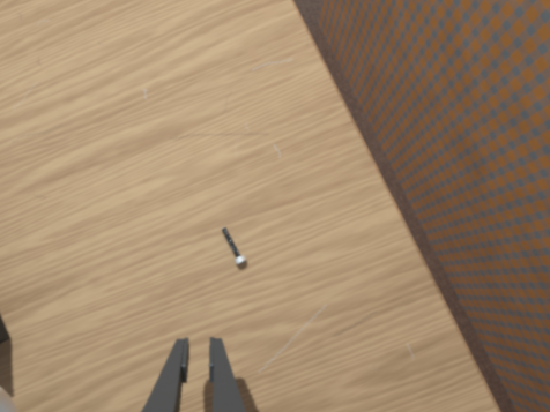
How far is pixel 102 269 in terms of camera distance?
8.28 inches

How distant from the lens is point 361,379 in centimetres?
20.7

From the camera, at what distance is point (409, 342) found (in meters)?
0.211

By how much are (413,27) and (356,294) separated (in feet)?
1.984

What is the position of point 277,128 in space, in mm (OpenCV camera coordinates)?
(0, -41, 228)

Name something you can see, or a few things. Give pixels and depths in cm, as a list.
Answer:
- bolt (233, 247): 21.1 cm

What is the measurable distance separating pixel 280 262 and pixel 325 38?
3.109ft

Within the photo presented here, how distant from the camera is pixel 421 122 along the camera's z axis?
79.5 centimetres

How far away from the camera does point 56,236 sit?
21.2 centimetres

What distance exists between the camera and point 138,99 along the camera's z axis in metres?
0.228

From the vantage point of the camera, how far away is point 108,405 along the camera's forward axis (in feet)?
0.651

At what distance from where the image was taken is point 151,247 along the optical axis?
0.701ft

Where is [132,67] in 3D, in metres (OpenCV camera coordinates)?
(-0.081, -0.078, 0.232)
